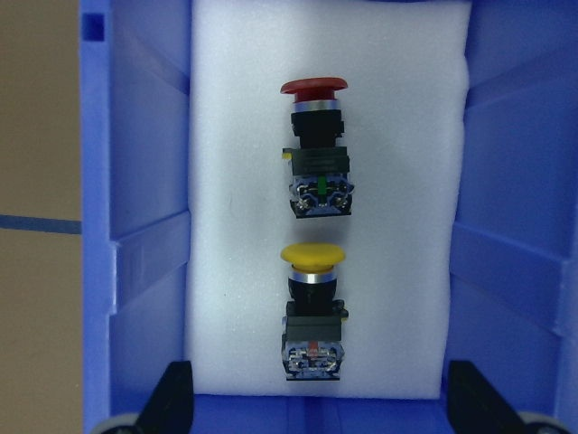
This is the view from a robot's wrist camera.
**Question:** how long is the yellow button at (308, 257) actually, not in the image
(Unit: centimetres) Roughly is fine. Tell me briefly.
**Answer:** About 4 cm.

